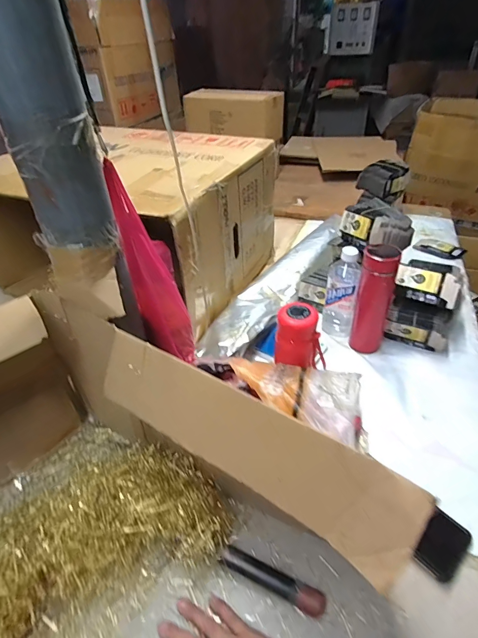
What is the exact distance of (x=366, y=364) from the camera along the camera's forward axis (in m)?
0.74

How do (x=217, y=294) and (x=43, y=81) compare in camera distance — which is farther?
(x=217, y=294)

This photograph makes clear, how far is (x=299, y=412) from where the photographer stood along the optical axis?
519mm

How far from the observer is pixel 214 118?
1.36 m

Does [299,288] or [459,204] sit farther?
[459,204]

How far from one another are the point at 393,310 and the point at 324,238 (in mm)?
360

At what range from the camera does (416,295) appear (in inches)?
29.65

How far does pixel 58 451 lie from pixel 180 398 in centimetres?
34.8

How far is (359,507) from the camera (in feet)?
1.00

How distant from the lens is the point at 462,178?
1777 mm

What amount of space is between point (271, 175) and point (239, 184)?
18.8cm

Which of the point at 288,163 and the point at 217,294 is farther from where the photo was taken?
the point at 288,163

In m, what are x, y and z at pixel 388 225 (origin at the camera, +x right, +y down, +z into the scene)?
(0.326, -0.205, 0.804)

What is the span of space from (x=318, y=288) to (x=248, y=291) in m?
0.16

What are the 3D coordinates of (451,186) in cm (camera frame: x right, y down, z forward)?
(105.1, -65.8, 182.3)

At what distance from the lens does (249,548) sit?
485 millimetres

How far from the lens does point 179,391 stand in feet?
1.30

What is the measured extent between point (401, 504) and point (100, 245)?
411 millimetres

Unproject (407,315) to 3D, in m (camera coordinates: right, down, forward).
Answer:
(0.348, -0.007, 0.762)

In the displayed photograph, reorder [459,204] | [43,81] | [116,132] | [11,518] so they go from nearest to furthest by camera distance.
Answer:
1. [43,81]
2. [11,518]
3. [116,132]
4. [459,204]

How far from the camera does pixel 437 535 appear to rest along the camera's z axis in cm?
48.0

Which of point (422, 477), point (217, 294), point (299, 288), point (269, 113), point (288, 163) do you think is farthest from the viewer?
point (288, 163)

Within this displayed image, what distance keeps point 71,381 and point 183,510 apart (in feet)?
0.99
